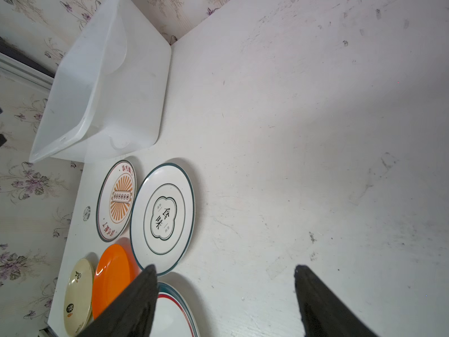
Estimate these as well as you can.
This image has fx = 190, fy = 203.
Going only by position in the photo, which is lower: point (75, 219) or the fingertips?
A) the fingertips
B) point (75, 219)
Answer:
A
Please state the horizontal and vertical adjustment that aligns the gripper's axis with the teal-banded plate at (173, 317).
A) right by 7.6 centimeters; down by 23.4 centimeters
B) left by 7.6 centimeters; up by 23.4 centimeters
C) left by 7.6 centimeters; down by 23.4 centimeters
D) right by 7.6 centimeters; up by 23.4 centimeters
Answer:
C
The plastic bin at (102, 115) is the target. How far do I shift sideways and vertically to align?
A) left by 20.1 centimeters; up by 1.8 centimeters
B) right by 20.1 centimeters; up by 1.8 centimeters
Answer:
A
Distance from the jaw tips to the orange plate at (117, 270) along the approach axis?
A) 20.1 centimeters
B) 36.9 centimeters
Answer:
A
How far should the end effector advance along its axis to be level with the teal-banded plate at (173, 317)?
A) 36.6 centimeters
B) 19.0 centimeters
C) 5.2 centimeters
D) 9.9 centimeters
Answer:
D
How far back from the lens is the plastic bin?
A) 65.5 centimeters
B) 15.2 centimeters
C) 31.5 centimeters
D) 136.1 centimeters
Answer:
C
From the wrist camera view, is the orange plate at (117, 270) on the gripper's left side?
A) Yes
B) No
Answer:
A
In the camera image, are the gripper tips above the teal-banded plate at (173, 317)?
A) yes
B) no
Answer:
A
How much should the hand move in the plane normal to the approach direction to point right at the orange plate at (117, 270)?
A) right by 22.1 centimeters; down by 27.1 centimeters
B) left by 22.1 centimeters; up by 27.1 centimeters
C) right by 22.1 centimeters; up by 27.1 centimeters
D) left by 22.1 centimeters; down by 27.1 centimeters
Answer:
D
